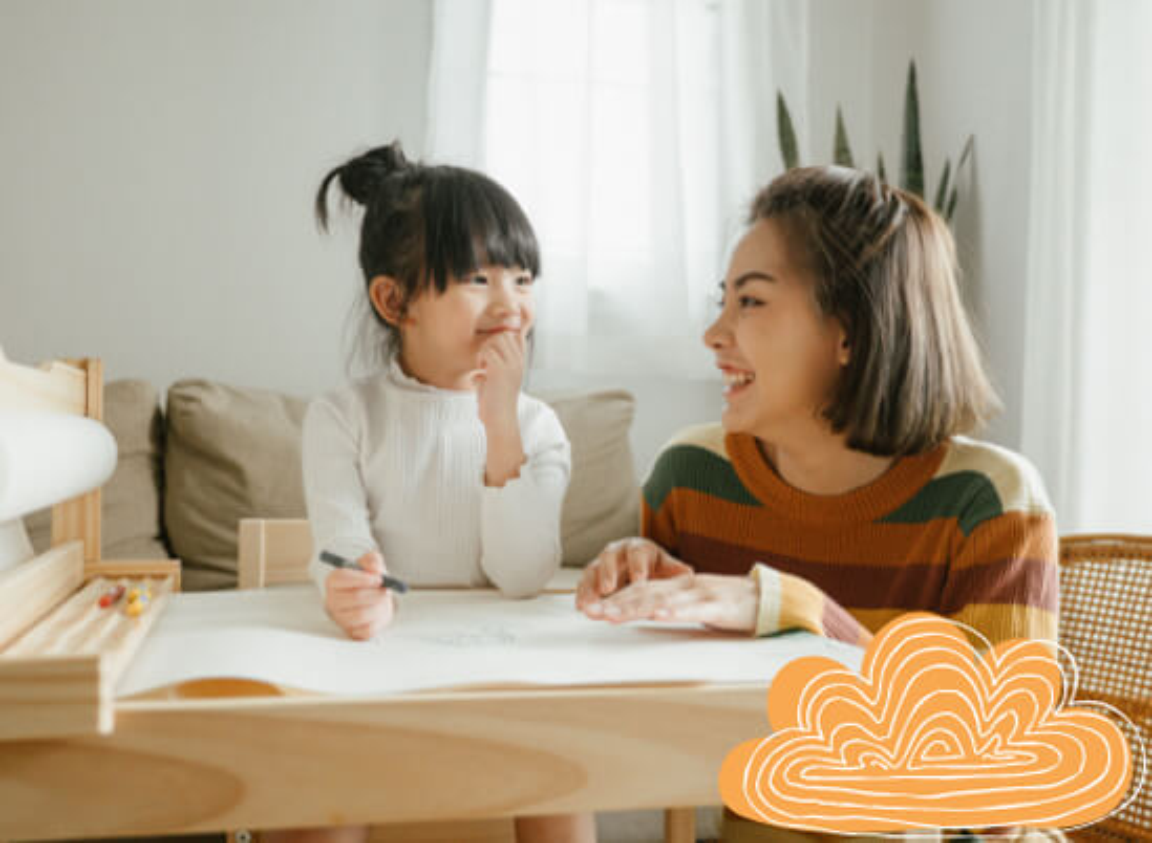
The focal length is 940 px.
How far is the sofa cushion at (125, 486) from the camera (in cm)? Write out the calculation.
Opposite edges: (105, 382), (105, 559)
Physical size ≈ 33.7 cm
Size in pixels = 559 - 382 = 177 px
Depth = focal length * physical size / size in pixels = 940 * 33.7 / 177 = 179.0 cm
